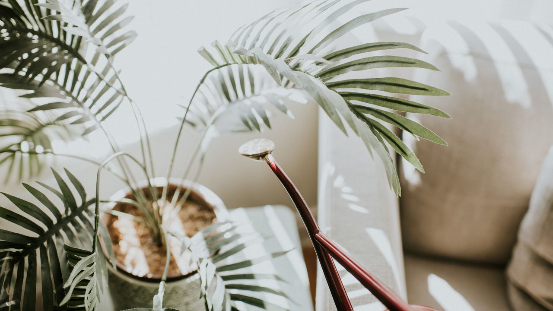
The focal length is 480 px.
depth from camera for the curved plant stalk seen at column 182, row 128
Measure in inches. 29.5 inches
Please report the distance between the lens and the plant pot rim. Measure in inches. 34.6 inches
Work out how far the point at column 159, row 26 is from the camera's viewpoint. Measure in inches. 36.1 inches
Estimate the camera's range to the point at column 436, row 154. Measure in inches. 33.5 inches
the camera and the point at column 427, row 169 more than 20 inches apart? Yes
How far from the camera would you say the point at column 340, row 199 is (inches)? 31.5 inches
